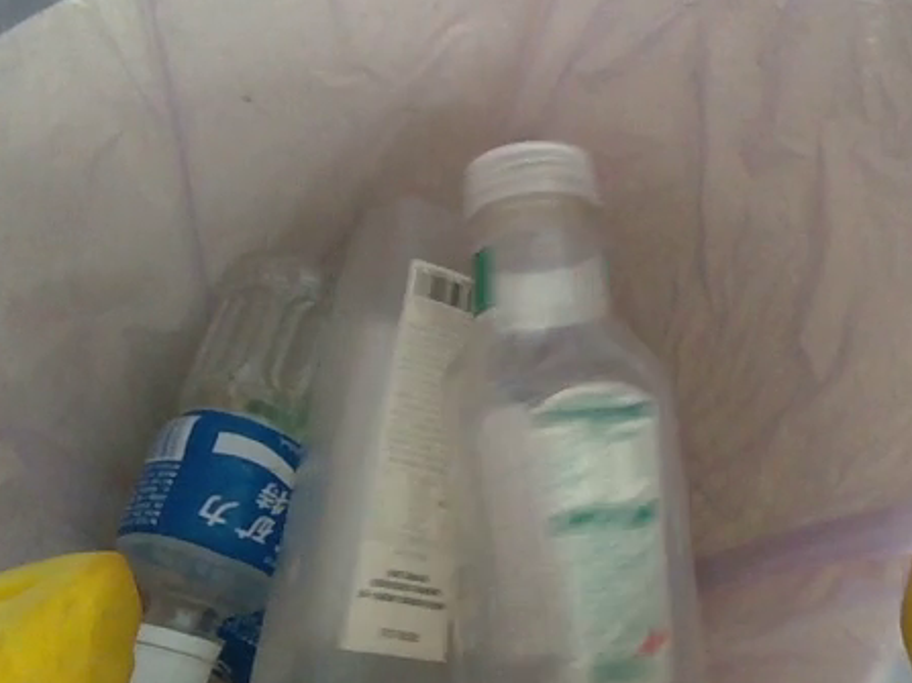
To center the bin near (x=904, y=213) on the tool axis, the gripper moves 0.09 meters to the right and 0.01 meters up.
In the pointing direction, the distance still to close between the jaws and the bin near (x=904, y=213) is 0.11 meters.
